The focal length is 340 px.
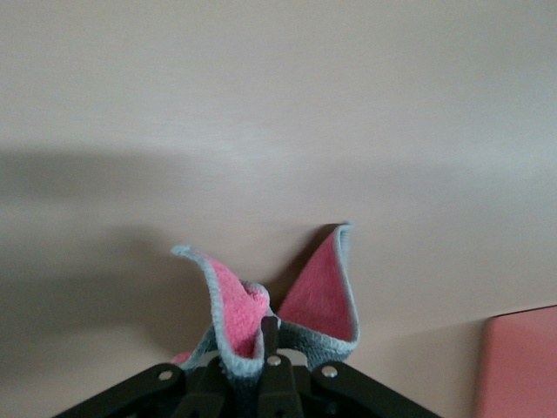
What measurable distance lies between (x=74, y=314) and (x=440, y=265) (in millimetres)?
309

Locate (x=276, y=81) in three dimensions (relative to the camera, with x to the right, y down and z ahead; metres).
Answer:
(-0.003, -0.094, 0.244)

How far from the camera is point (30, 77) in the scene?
192mm

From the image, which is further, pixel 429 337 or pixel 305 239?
pixel 429 337

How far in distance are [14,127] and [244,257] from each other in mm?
163

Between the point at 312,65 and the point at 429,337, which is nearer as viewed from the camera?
the point at 312,65

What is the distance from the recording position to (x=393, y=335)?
0.314m

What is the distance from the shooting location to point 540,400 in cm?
30.6

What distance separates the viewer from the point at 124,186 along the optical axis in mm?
218

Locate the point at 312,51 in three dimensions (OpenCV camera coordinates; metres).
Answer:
(0.024, -0.119, 0.252)

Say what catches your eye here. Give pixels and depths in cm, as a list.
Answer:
- cloth (322, 300): 21.9 cm
- bin (522, 366): 32.2 cm

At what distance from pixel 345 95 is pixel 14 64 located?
8.52 inches

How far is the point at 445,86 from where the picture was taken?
0.300 meters

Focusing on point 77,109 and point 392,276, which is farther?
point 392,276

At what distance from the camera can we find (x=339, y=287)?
218mm

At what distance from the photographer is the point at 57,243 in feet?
0.681

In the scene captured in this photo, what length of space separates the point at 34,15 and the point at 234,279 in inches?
7.37

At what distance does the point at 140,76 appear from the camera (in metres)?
0.213
